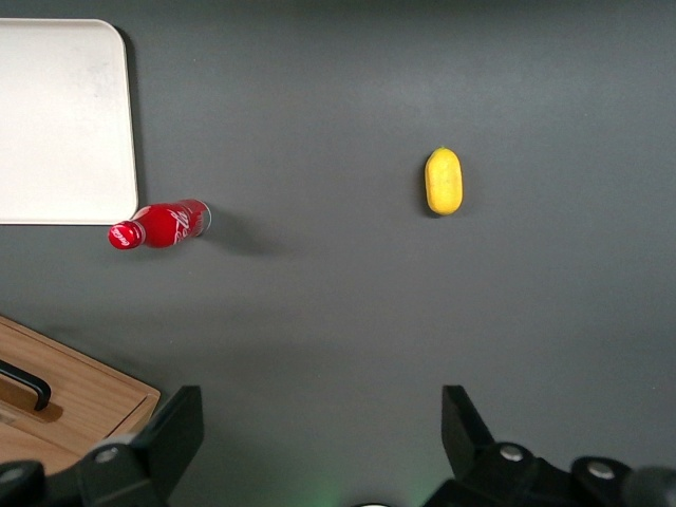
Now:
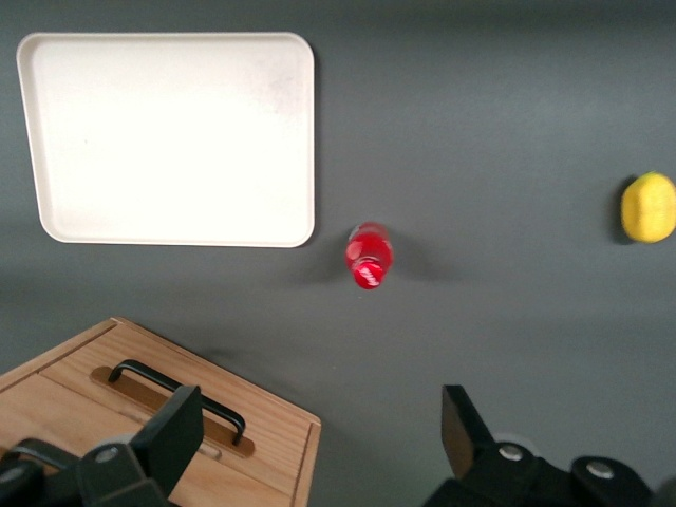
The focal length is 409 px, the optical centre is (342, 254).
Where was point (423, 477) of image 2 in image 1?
[266, 449]
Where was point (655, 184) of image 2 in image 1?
[442, 158]
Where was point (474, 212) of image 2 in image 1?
[290, 189]
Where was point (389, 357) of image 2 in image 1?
[222, 330]
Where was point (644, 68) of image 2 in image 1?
[434, 52]
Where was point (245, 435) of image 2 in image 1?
[56, 403]
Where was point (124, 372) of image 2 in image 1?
out of view
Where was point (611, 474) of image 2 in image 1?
on the gripper
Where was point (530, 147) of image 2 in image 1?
[337, 126]
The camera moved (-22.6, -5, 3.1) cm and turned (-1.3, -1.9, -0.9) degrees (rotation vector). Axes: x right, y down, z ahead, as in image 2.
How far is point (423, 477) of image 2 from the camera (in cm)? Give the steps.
Match in image 1: (266, 449)
Lens distortion: small
With the camera's turn undone = (266, 449) rotated by (1.3, 1.9, 0.9) degrees = (278, 436)
Shift in x = 278 - 423 = -145 px
Pixels from centre = 278 - 342 = -64 px
Depth = (focal length * move right - pixels from centre * move ahead) / shift = (409 * (-22.6) - (-64) * 3.1) / (-145) = (-9243.4 - (-198.4)) / (-145) = -9045 / (-145) = 62.4 cm
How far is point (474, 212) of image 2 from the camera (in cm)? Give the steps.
Match in image 1: (290, 189)
Lens distortion: small
With the camera's turn undone = (290, 189) rotated by (1.3, 1.9, 0.9) degrees = (305, 179)
Shift in x = 305 - 474 = -169 px
Pixels from centre = 305 - 342 = -37 px
Depth = (focal length * move right - pixels from centre * move ahead) / shift = (409 * (-22.6) - (-37) * 3.1) / (-169) = (-9243.4 - (-114.7)) / (-169) = -9128.7 / (-169) = 54.0 cm
